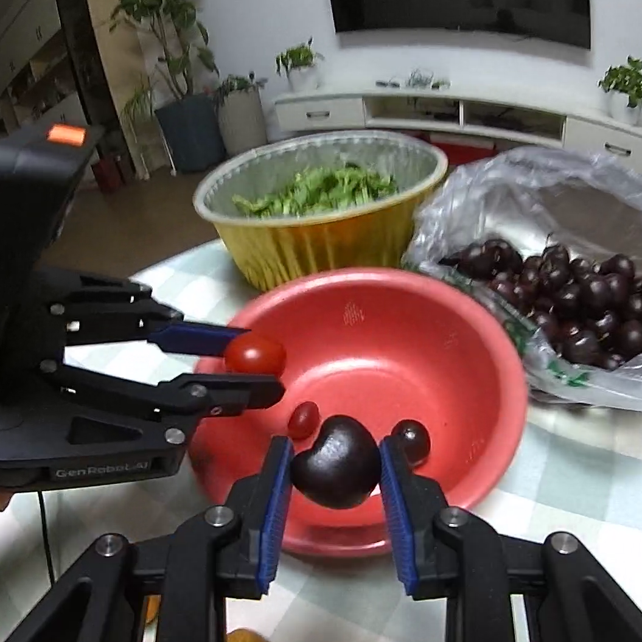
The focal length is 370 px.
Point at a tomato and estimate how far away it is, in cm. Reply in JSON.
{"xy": [249, 354], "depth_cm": 18.0}
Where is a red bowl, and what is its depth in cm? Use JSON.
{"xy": [381, 345], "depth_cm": 27.4}
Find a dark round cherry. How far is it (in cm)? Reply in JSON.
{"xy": [415, 436], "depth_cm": 20.7}
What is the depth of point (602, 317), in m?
0.225
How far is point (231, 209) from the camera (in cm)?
38.1
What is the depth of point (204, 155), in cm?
205.8
